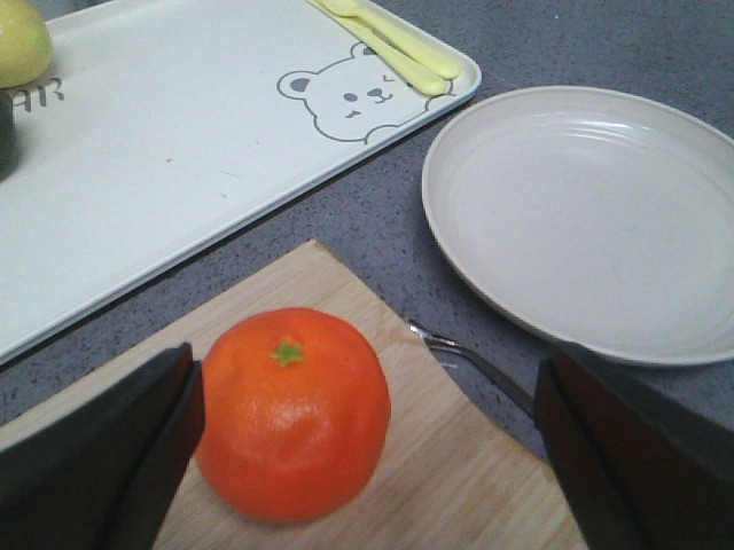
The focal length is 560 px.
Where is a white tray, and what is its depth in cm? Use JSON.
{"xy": [179, 117], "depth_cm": 37.5}
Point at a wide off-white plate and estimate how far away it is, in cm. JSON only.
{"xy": [579, 203], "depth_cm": 32.9}
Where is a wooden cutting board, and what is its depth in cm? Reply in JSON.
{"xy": [454, 484], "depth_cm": 21.3}
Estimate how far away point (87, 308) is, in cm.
26.3
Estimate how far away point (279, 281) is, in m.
0.272
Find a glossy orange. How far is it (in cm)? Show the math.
Location: (296, 395)
Edge pixels: (286, 520), (303, 308)
Size in the image = sqrt((303 - 286)^2 + (520 - 308)^2) = 213 px
Physical size ≈ 6.9 cm
Distance from the camera = focal length * physical size / size in the image = 560 * 6.9 / 213 = 18.1 cm
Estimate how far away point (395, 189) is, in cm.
33.8
